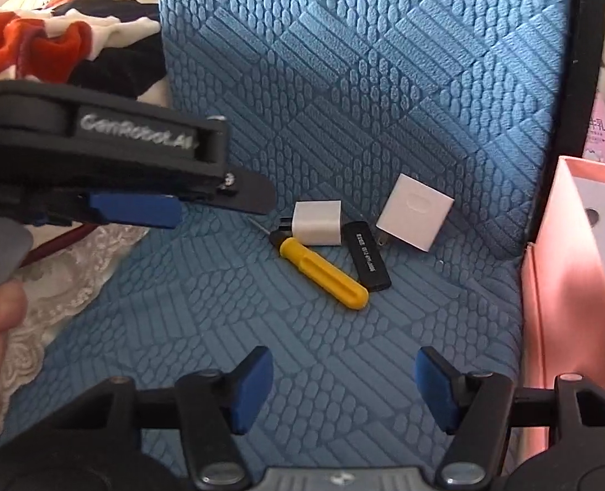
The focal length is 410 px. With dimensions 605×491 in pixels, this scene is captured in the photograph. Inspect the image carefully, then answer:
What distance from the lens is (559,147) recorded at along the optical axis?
25.7 centimetres

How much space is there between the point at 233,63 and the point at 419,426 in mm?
327

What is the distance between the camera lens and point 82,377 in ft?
0.903

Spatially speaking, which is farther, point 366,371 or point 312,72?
point 312,72

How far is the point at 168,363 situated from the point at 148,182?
0.629 feet

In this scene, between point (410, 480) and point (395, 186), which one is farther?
point (395, 186)

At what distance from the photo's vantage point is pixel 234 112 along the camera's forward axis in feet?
1.203

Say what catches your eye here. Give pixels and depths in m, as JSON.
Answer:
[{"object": "box", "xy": [575, 313], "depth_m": 0.183}]

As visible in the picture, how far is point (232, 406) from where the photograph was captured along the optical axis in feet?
0.285

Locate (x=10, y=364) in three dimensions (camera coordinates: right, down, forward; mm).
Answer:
(-242, 94, 262)

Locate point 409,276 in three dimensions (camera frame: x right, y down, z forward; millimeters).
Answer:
(88, 25, 329)

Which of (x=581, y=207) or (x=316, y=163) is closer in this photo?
(x=581, y=207)

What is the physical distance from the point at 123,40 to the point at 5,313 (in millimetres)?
345

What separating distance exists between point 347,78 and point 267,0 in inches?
3.80

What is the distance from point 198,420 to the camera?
0.239 feet

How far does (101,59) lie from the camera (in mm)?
340

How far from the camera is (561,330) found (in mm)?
201

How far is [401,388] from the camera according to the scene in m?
0.252
